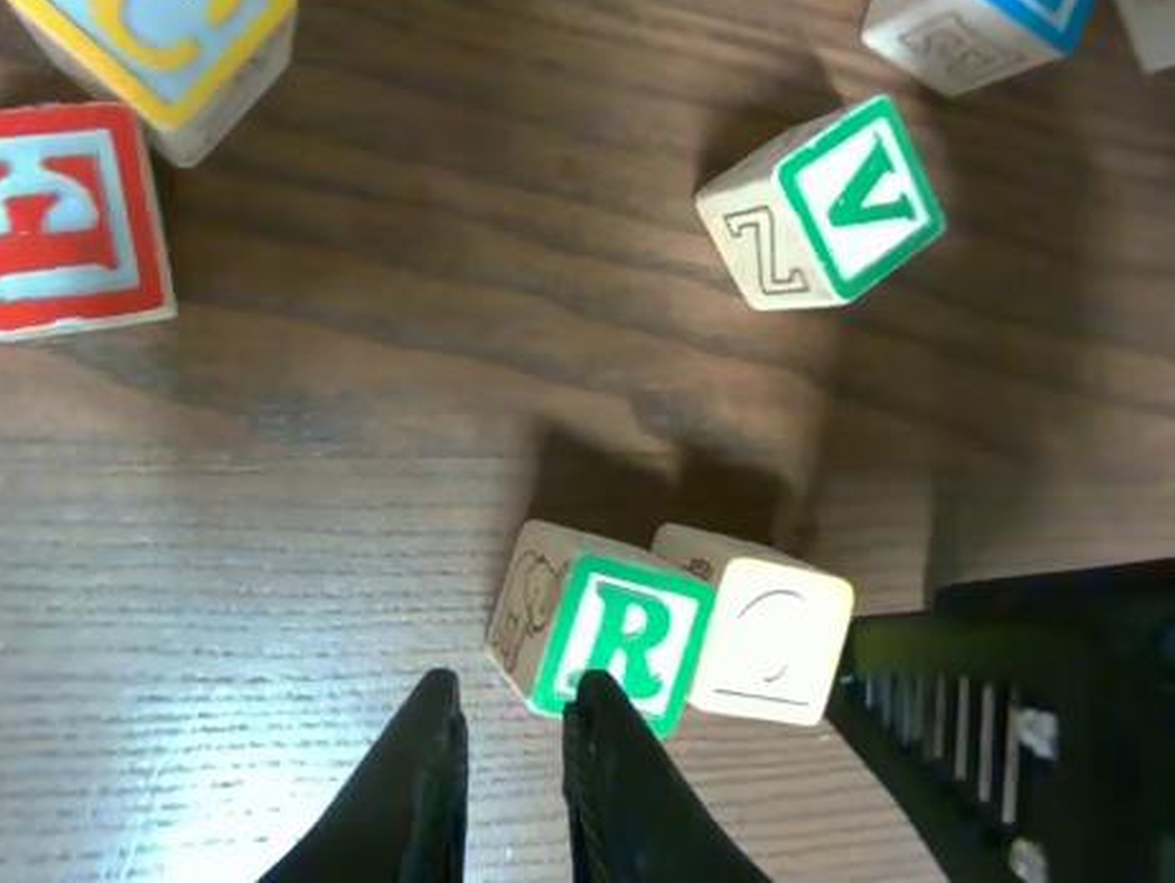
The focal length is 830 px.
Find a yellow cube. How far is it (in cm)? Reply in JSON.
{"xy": [153, 29], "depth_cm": 11.7}
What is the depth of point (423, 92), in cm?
15.8
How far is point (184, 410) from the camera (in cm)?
15.1
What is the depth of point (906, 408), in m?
0.20
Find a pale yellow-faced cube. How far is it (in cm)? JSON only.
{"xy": [779, 639], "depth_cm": 15.8}
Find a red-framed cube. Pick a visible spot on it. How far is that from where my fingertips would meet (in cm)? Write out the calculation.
Where the fingertips would meet: at (500, 718), depth ≈ 9.5 cm
Red-framed cube: at (44, 217), depth ≈ 11.5 cm
Forward = object depth - fingertip depth = 11.5 - 9.5 = 2.0 cm
Right of the fingertips ≈ -6.4 cm
Down from the fingertips ≈ -6.3 cm
Total distance = √(forward² + right² + down²) = √(2.0² + (-6.4)² + (-6.3)²) = 9.2 cm
